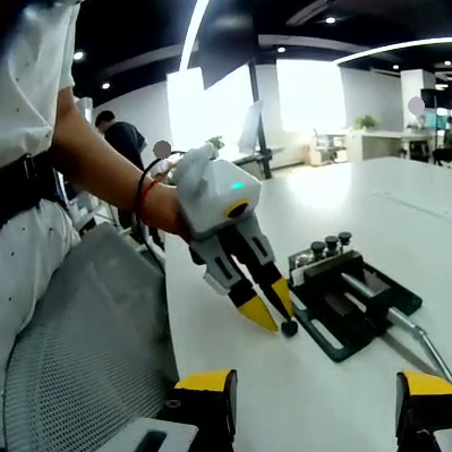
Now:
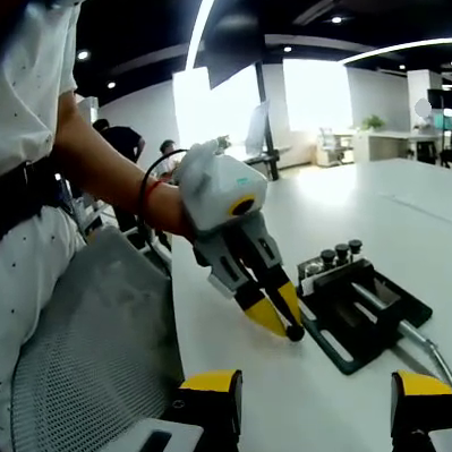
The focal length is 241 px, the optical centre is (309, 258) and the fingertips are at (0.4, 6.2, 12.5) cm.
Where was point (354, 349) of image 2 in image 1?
[343, 337]
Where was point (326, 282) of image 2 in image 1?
[317, 273]
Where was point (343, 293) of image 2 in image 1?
[334, 284]
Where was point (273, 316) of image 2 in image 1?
[267, 312]
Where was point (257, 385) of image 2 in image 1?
[251, 378]
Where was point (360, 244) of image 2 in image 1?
[350, 235]
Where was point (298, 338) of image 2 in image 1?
[292, 333]
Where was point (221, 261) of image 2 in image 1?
[216, 260]
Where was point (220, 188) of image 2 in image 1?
[217, 192]
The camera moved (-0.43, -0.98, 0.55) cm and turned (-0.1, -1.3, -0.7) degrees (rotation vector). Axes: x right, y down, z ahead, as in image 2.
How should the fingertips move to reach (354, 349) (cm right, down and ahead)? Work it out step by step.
Same point in image 1: (343, 337)
Lens distortion: too large to triangulate
Depth by eye ≈ 23.8 cm
Right of the camera ≈ 4.6 cm
Down from the camera ≈ 9.6 cm
Offset = (right, down, depth) − fingertips = (4.6, 9.6, 23.8) − (0.4, 6.2, 12.5) = (4.2, 3.4, 11.3) cm
Between the fingers? no
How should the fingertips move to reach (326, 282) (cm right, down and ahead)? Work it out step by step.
Same point in image 1: (317, 273)
Lens distortion: small
Corrected for the turn = (317, 273) rotated by (0.1, 1.3, 0.7) degrees = (322, 273)
Parallax in y = 273 − 282 = -9 px, too small to triangulate
Depth by eye ≈ 27.9 cm
Right of the camera = (x − centre x) × depth / focal length = (326 − 309) × 27.9 / 241 = 2.0 cm
Down from the camera = (y − centre y) × depth / focal length = (282 − 258) × 27.9 / 241 = 2.8 cm
Offset = (right, down, depth) − fingertips = (2.0, 2.8, 27.9) − (0.4, 6.2, 12.5) = (1.6, -3.4, 15.4) cm
Between the fingers? no
